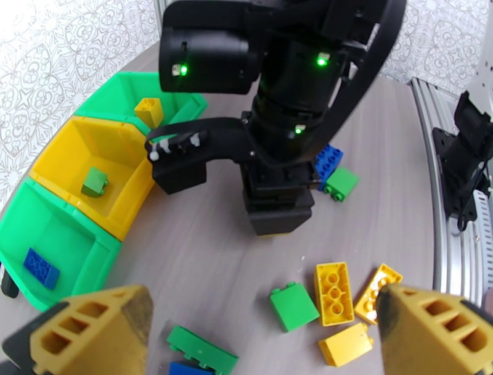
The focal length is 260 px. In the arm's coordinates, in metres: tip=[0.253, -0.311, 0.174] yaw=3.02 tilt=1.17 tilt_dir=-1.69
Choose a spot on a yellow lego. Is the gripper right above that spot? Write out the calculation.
Yellow lego: pixel (333, 289)
Where the gripper would land: (261, 335)
Offset right in the image: about 0.071 m
Offset up in the image: about 0.042 m
Image right, in the arm's axes = (cos(yaw), sin(yaw)) = (cos(3.02), sin(3.02)) = (-0.993, 0.121)
Image up, in the arm's axes = (-sin(yaw), cos(yaw)) = (-0.121, -0.993)
Move = offset right * image right + offset up * image up = 0.071 * (-0.993, 0.121) + 0.042 * (-0.121, -0.993) = (-0.076, -0.033) m
Goal = tip + move = (0.253, -0.311) + (-0.076, -0.033) = (0.177, -0.344) m
Distance to move = sqrt((-0.076)^2 + (-0.033)^2) = 0.083 m
Lined up (within 0.02 m)? 0.083 >= 0.02, so no
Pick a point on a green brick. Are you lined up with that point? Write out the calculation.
Green brick: pixel (293, 305)
Where the gripper would land: (261, 335)
Offset right in the image: about 0.029 m
Offset up in the image: about 0.026 m
Image right, in the arm's axes = (cos(yaw), sin(yaw)) = (cos(3.02), sin(3.02)) = (-0.993, 0.121)
Image up, in the arm's axes = (-sin(yaw), cos(yaw)) = (-0.121, -0.993)
Move = offset right * image right + offset up * image up = 0.029 * (-0.993, 0.121) + 0.026 * (-0.121, -0.993) = (-0.032, -0.022) m
Goal = tip + move = (0.253, -0.311) + (-0.032, -0.022) = (0.221, -0.333) m
Distance to move = sqrt((-0.032)^2 + (-0.022)^2) = 0.039 m
Lined up (within 0.02 m)? 0.039 >= 0.02, so no
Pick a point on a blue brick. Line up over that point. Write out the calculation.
Blue brick: pixel (52, 272)
Where the gripper would land: (261, 335)
Offset right in the image: about -0.260 m
Offset up in the image: about 0.028 m
Image right, in the arm's axes = (cos(yaw), sin(yaw)) = (cos(3.02), sin(3.02)) = (-0.993, 0.121)
Image up, in the arm's axes = (-sin(yaw), cos(yaw)) = (-0.121, -0.993)
Move = offset right * image right + offset up * image up = -0.260 * (-0.993, 0.121) + 0.028 * (-0.121, -0.993) = (0.255, -0.059) m
Goal = tip + move = (0.253, -0.311) + (0.255, -0.059) = (0.508, -0.370) m
Distance to move = sqrt(0.255^2 + (-0.059)^2) = 0.262 m
Lined up to begin with (within 0.02 m)? 0.262 >= 0.02, so no
